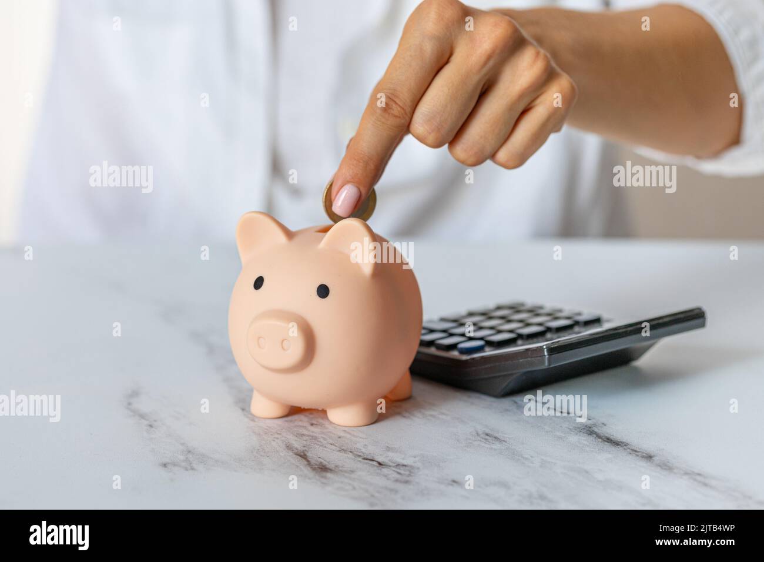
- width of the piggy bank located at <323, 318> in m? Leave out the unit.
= 0.09
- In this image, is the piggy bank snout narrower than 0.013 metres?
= No
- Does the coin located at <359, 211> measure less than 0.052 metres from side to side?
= Yes
